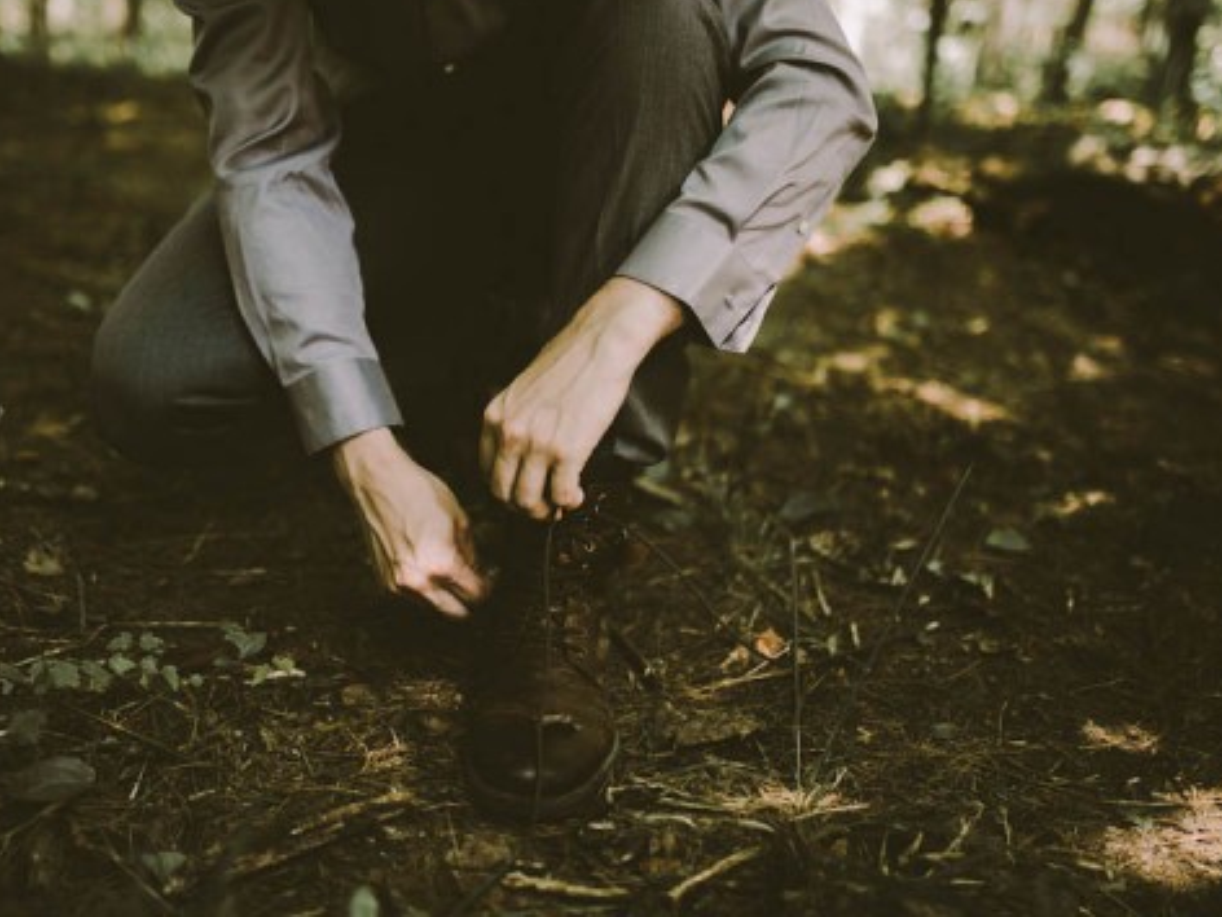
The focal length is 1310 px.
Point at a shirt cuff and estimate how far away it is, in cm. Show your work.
Pixel: (702, 278)
Edge pixels: (645, 231), (759, 322)
Size in pixels = √((759 - 645)² + (322 - 231)²) = 146 px
Actual size ≈ 11.3 cm
Depth = focal length · actual size / size in pixels = 1310 · 11.3 / 146 = 101.4 cm
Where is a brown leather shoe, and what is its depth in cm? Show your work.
Pixel: (544, 674)
Edge pixels: (526, 819), (594, 496)
Size in pixels = √((594 - 526)² + (819 - 496)²) = 330 px
Actual size ≈ 25.8 cm
Depth = focal length · actual size / size in pixels = 1310 · 25.8 / 330 = 102.4 cm
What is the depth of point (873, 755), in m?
1.056
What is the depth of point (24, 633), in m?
1.141
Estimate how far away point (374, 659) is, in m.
1.153
